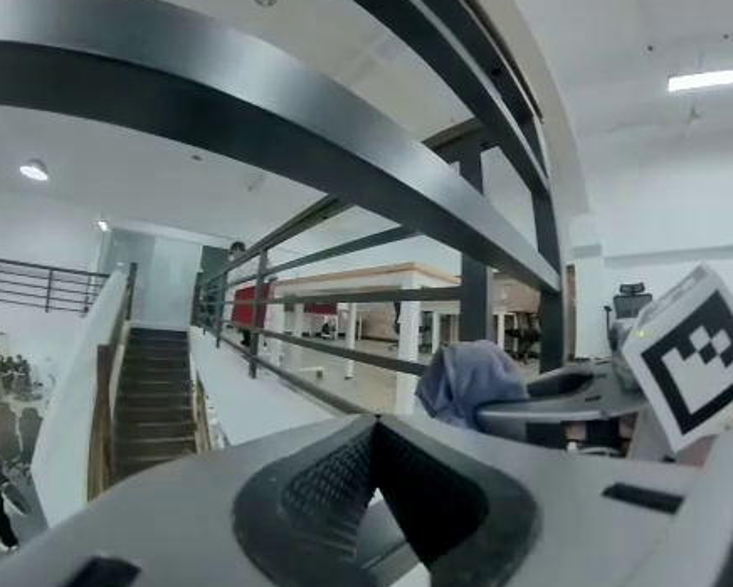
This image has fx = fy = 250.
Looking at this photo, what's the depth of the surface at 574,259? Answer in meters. 3.169 meters
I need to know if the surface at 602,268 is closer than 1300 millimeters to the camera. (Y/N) N
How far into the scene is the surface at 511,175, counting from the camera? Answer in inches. 153.5 inches
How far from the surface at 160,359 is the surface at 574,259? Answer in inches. 280.5 inches
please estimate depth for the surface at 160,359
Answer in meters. 3.862 meters
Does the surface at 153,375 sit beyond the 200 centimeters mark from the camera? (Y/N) Y
